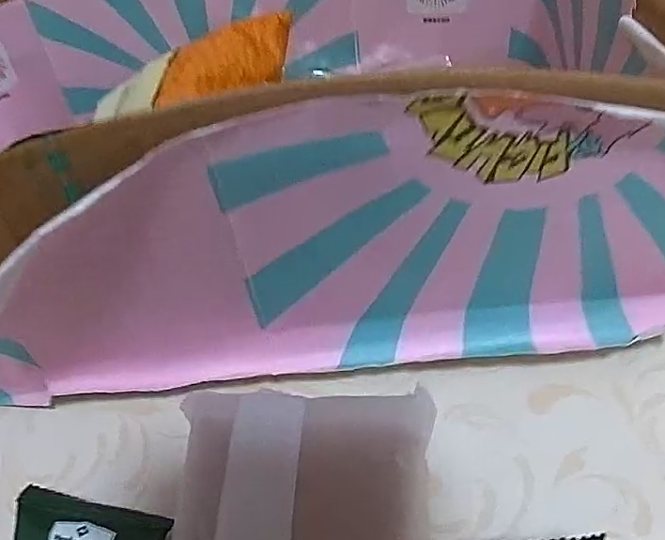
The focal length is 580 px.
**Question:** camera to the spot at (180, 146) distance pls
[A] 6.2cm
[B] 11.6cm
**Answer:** [B] 11.6cm

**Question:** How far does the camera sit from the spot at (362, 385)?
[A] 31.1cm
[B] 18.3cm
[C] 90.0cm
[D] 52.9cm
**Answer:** [B] 18.3cm

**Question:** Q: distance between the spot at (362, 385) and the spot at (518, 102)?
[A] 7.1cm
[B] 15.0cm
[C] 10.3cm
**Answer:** [C] 10.3cm

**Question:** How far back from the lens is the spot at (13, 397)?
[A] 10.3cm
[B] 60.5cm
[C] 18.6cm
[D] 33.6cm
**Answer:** [C] 18.6cm

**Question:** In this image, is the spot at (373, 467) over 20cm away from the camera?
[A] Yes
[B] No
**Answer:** [B] No

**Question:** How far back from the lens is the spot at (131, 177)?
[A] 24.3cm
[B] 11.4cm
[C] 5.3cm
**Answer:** [B] 11.4cm

